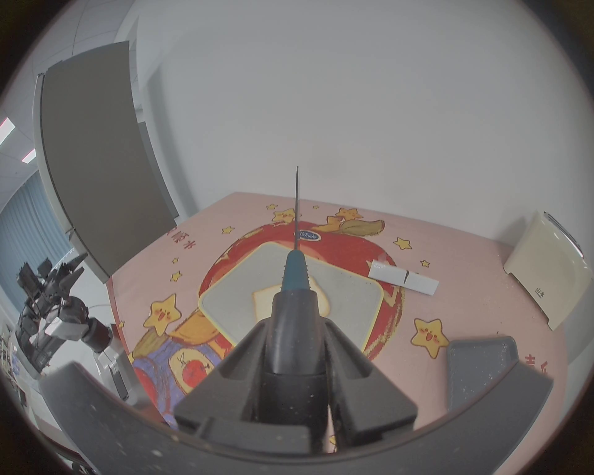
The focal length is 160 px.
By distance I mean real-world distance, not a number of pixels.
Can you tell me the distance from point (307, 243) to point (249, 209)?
26.0 cm

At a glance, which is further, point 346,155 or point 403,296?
point 346,155

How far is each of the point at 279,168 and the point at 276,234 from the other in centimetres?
25.5

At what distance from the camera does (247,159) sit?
1.799 feet

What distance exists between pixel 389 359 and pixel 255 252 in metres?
0.300

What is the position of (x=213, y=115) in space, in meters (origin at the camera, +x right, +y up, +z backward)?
(-0.328, 0.483, -0.496)

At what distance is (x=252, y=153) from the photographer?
525 millimetres

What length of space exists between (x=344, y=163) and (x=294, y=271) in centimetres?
41.5

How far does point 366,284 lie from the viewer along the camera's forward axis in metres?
0.244

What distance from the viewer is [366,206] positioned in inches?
17.41

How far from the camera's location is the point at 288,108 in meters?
0.380

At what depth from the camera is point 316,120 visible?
1.214 feet

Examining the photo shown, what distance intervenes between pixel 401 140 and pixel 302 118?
26.3cm

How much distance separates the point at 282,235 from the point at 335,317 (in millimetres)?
225

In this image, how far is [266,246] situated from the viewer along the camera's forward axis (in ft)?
1.137

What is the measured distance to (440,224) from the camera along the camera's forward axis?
1.160ft

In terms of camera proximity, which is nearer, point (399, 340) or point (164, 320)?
point (399, 340)

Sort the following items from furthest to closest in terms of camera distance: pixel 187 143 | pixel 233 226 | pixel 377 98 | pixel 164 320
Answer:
pixel 187 143 > pixel 233 226 > pixel 377 98 > pixel 164 320

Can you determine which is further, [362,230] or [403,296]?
[362,230]

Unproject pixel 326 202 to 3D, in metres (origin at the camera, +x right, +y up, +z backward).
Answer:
(0.097, 0.111, -0.500)

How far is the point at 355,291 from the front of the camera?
23.7 cm

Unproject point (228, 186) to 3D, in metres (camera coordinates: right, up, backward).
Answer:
(-0.312, 0.233, -0.682)

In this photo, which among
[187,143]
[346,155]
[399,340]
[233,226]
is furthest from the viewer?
[187,143]
